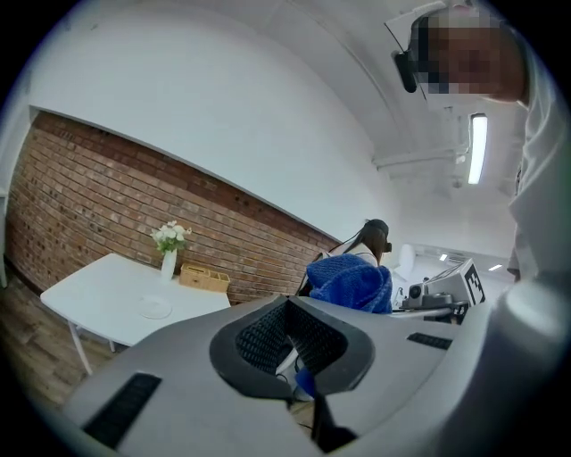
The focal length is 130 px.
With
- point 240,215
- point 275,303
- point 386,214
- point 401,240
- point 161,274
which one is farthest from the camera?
point 401,240

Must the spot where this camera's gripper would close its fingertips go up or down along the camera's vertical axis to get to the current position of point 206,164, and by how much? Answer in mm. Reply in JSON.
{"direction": "up", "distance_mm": 425}

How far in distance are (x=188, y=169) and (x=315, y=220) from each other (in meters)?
1.02

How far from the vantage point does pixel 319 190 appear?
113.9 centimetres

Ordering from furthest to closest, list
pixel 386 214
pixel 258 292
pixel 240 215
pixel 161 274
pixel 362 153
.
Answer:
pixel 386 214 → pixel 362 153 → pixel 258 292 → pixel 240 215 → pixel 161 274

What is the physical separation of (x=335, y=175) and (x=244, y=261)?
1.16 metres

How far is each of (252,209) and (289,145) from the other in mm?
562

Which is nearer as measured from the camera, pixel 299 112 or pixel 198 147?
pixel 198 147

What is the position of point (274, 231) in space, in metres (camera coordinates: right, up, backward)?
(-0.093, -0.006, -1.096)

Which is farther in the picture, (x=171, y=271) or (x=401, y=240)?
(x=401, y=240)

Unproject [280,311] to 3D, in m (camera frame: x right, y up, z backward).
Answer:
(-0.004, -0.060, -0.093)

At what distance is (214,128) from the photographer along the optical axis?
2.086ft

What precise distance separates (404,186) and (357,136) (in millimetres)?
1843

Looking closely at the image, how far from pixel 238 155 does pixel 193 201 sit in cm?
40.4

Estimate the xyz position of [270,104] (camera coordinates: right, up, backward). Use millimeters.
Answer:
(-112, 949, -798)

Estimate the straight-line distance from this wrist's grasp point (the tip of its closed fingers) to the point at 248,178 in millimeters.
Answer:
818

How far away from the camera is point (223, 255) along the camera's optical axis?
0.89 metres

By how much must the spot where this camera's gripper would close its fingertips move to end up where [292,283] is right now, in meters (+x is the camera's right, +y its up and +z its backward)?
(0.054, -0.452, -1.143)

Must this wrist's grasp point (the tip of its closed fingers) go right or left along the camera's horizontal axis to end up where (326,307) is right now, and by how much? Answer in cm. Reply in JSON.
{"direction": "right", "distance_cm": 2.1}

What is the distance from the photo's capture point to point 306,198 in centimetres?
106.3

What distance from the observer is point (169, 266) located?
599 mm

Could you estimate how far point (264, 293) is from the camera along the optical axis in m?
1.10

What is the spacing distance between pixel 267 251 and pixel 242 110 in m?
1.05

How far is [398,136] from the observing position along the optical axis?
55.12 inches

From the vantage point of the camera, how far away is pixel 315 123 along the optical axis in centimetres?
105.0

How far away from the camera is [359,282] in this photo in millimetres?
99

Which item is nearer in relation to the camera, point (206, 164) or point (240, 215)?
point (206, 164)
